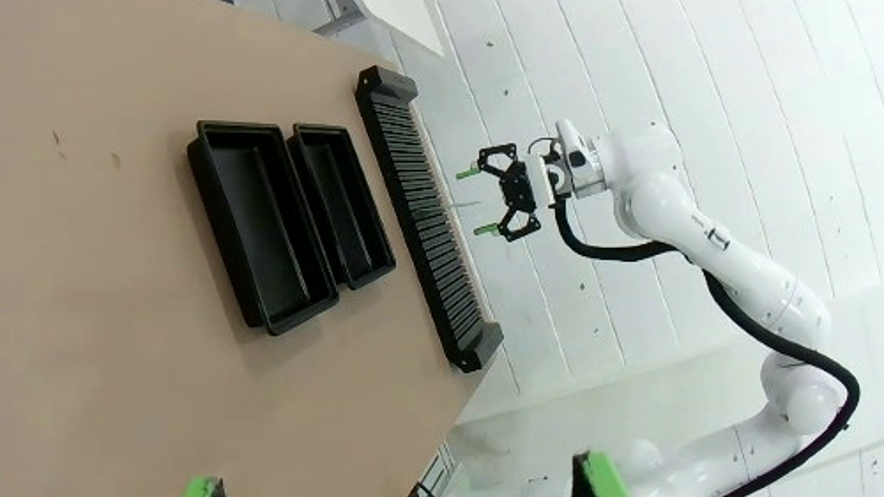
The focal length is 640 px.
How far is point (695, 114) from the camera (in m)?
1.844
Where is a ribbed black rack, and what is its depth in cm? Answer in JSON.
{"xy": [469, 338], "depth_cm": 97.1}
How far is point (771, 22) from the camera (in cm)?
171.7
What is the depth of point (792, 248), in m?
1.813
